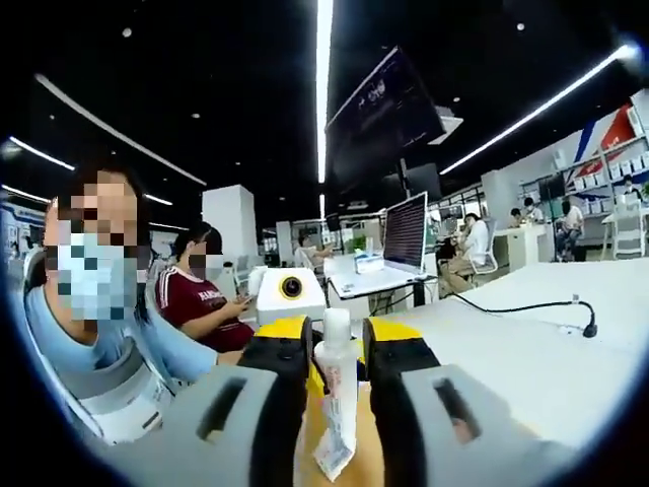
The estimated depth of the surface at (470,280) from the camera is 2.1 m.
Judging by eye, the surface at (460,121) is 2.7 m from the camera.
From the viewpoint of this photo, the surface at (265,61) is 1.8 m away.
